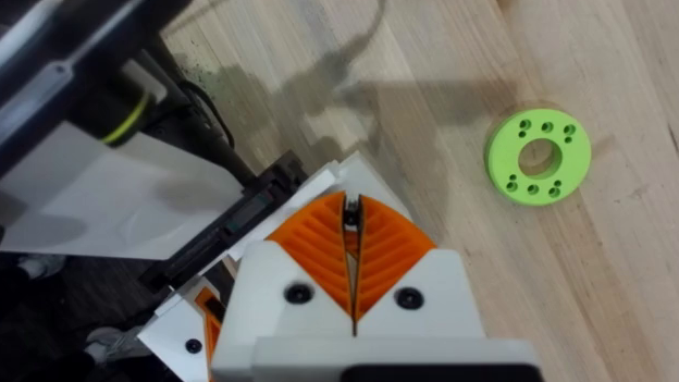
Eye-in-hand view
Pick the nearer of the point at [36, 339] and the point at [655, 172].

point at [655, 172]

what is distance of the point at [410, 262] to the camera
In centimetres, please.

14.2

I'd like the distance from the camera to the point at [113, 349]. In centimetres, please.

158.1

